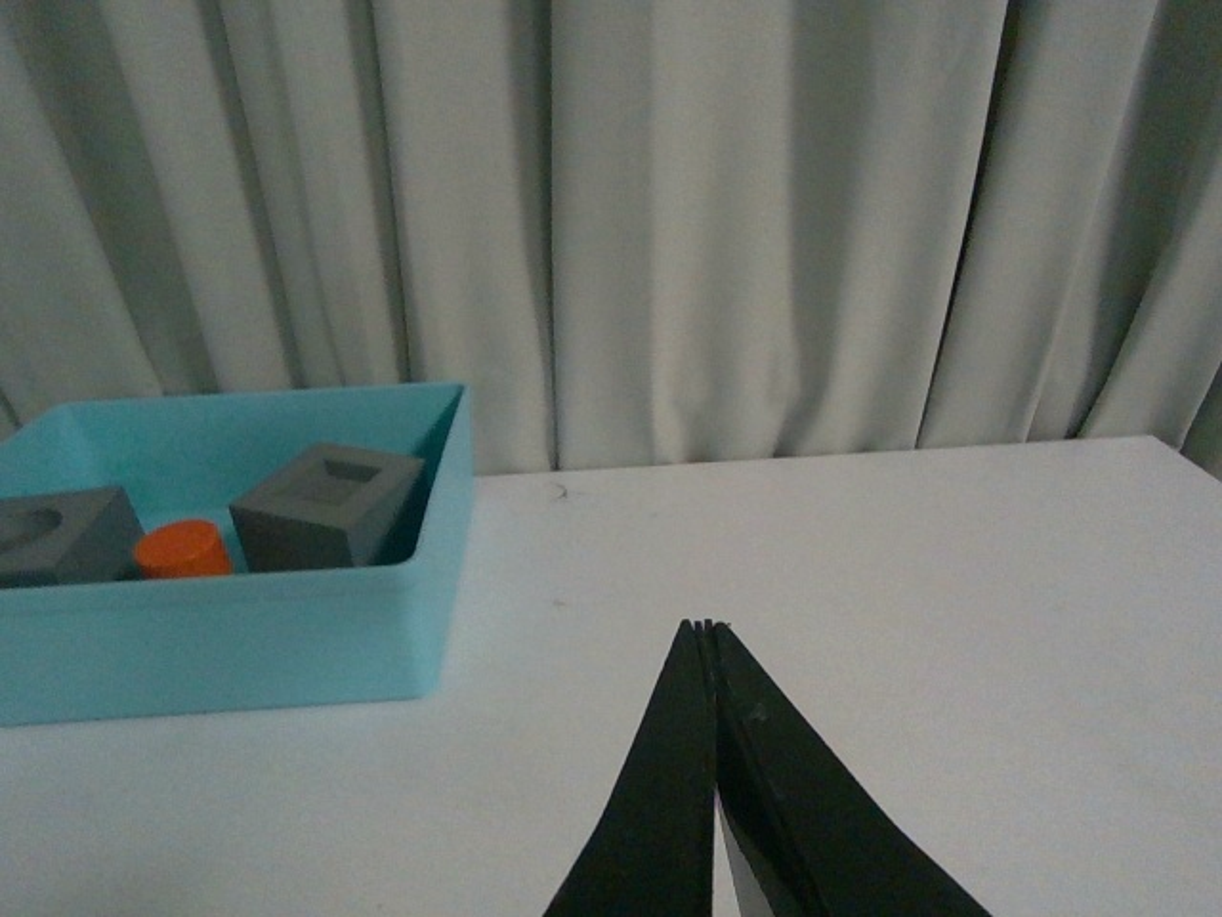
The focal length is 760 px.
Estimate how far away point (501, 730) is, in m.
0.43
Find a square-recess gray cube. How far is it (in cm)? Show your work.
Pixel: (325, 514)
Edge pixels: (230, 510), (407, 502)
Apparent size = √((407 - 230)² + (510 - 502)²) = 177 px
Actual size ≈ 10.9 cm
Distance = focal length · actual size / apparent size = 760 · 10.9 / 177 = 46.8 cm
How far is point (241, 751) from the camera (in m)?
0.43
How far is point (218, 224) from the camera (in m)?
0.54
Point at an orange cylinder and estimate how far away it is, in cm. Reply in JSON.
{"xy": [180, 549], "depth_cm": 45.5}
